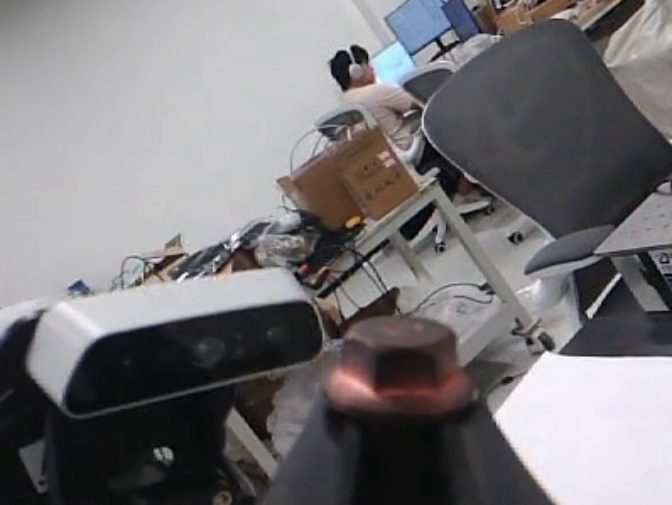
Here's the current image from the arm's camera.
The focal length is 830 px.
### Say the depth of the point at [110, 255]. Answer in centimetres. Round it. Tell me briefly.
Around 385 cm.

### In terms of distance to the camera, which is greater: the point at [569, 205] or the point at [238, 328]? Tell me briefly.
The point at [569, 205], by depth.

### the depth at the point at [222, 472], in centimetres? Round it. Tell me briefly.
The camera is 28 cm from the point at [222, 472].

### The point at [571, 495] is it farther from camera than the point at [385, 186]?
no

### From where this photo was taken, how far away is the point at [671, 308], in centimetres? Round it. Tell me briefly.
I'd estimate 85 cm.

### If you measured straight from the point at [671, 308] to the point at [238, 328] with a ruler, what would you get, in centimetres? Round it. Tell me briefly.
About 70 cm.

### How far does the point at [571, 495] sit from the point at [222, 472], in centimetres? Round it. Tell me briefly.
About 44 cm, straight-line.

